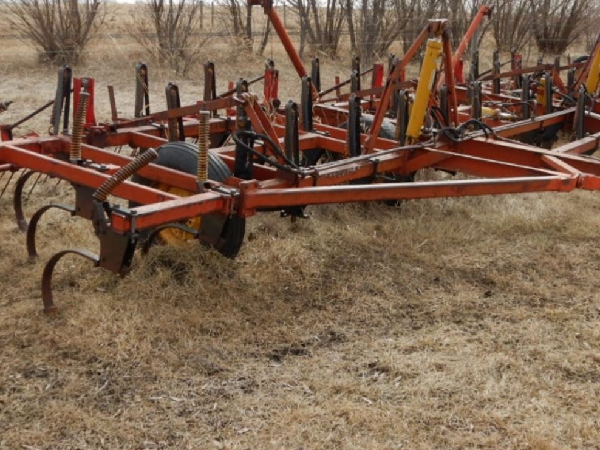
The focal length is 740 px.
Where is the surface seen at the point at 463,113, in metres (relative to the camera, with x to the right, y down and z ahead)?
(1.32, -0.89, 5.89)

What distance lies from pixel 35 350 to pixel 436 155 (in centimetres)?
258

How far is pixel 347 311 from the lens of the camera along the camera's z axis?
11.8ft

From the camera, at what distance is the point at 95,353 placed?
316 cm

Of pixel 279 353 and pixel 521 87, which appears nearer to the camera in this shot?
pixel 279 353

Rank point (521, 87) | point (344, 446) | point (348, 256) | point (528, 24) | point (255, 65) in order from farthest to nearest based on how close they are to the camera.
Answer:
point (528, 24) > point (255, 65) > point (521, 87) > point (348, 256) > point (344, 446)

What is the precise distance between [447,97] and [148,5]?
32.4 ft

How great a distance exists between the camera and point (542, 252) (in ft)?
14.4

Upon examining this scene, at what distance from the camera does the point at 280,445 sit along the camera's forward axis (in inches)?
98.3

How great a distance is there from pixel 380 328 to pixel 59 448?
148 cm

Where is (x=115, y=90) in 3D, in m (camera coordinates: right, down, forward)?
(-2.70, -1.98, 11.40)

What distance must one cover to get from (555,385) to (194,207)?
5.49 ft

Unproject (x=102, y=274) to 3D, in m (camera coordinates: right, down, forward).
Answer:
(-0.99, 0.25, 3.87)

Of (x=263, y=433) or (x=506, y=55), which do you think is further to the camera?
(x=506, y=55)

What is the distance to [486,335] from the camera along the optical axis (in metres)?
3.28

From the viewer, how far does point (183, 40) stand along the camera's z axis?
13652mm

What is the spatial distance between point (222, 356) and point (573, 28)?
1749cm

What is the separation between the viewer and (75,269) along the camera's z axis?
157 inches

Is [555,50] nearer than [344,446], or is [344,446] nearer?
[344,446]

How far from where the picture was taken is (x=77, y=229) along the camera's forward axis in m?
4.73

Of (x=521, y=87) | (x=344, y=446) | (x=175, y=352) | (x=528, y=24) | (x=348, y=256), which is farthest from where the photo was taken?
(x=528, y=24)

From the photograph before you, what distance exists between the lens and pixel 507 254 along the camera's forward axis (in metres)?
4.37

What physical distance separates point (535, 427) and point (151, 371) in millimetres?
1519
